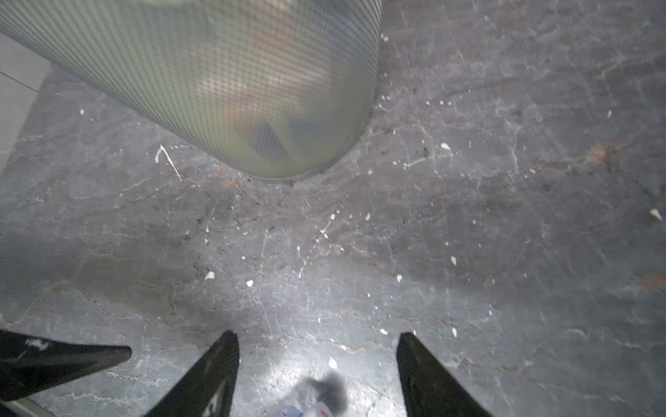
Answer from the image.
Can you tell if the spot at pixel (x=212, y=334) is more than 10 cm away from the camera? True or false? true
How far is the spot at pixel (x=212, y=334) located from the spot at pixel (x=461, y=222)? ~27.6 cm
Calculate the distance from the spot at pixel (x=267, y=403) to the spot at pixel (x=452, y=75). ~36.6 cm
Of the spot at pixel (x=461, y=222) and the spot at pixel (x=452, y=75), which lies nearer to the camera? the spot at pixel (x=461, y=222)
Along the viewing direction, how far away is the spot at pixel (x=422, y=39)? ~26.8 cm
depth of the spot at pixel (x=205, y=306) ~26.3 cm
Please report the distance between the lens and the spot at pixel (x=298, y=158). ~21.7 cm
